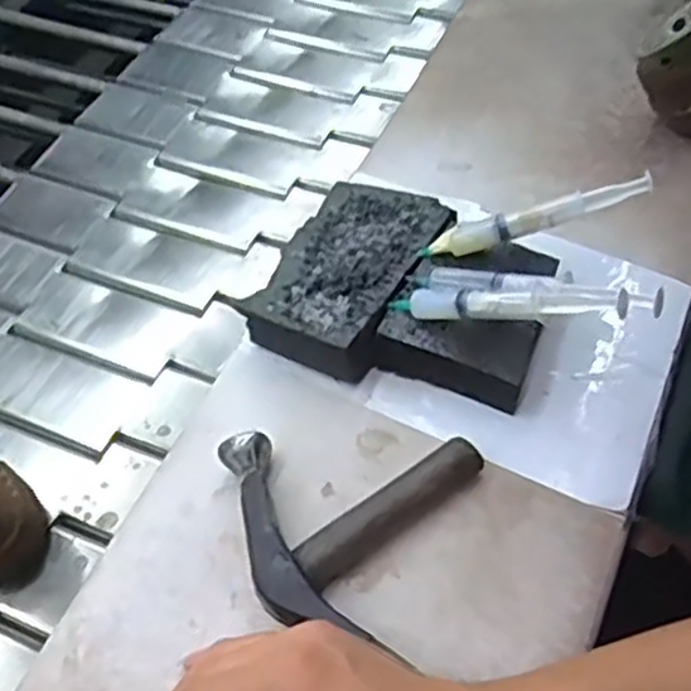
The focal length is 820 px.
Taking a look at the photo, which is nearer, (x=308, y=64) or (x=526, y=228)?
(x=526, y=228)

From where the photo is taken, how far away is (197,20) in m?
0.849

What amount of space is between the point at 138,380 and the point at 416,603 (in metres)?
0.272

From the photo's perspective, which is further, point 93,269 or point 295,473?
point 93,269

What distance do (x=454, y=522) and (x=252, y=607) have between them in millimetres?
112

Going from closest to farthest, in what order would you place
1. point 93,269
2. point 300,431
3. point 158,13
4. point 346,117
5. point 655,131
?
point 300,431 < point 655,131 < point 93,269 < point 346,117 < point 158,13

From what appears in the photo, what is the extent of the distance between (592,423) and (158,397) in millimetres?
289

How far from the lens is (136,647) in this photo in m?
0.414

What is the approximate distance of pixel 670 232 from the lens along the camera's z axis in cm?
52.9

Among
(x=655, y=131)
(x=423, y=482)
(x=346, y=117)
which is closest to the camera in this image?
(x=423, y=482)

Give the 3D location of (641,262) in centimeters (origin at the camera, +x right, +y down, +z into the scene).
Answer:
(19.3, -5.4, 52.3)

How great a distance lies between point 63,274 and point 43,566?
0.782 feet

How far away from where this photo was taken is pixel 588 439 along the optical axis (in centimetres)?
45.1

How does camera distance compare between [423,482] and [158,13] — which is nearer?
[423,482]

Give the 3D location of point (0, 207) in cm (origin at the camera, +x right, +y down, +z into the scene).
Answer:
(-27.9, -11.1, 70.9)

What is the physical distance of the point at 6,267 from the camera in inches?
26.17

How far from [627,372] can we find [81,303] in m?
0.400

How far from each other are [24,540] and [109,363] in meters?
0.154

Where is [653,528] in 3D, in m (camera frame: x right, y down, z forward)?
(0.395, 0.235, 1.005)

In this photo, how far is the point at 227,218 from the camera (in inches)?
26.55

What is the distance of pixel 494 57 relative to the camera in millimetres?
688

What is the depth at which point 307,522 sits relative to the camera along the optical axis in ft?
1.451

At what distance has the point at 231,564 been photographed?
0.430 m
